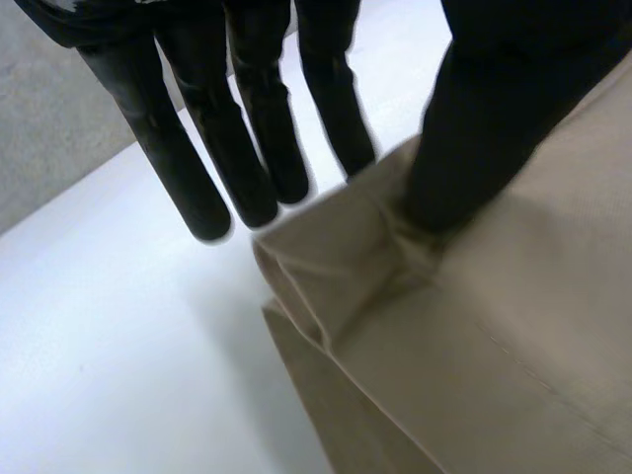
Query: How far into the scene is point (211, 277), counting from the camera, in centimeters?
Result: Depth: 31.7 centimeters.
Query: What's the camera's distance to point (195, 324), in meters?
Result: Depth: 0.291 meters.
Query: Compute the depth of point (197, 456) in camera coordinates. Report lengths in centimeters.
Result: Maybe 22.5 centimeters.
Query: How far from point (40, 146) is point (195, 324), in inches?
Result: ~14.8 inches
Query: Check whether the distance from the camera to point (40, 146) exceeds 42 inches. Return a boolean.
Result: false
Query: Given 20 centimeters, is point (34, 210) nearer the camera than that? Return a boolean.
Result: false
